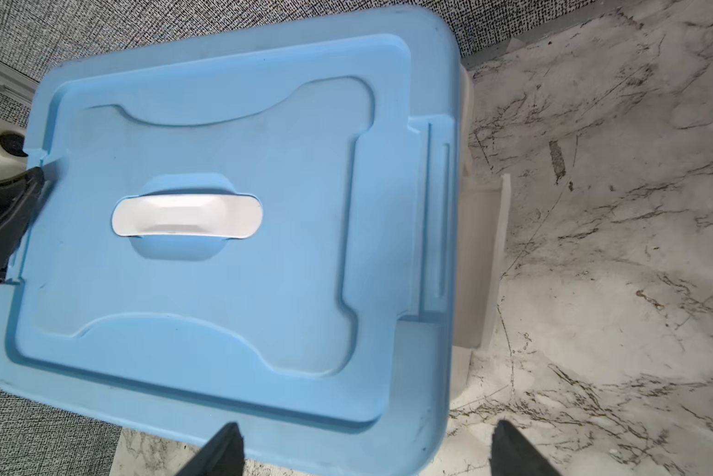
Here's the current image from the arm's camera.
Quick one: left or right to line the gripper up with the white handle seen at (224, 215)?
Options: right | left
left
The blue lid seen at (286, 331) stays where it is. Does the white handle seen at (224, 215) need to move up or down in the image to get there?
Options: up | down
down
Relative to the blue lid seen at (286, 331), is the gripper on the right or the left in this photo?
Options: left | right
right
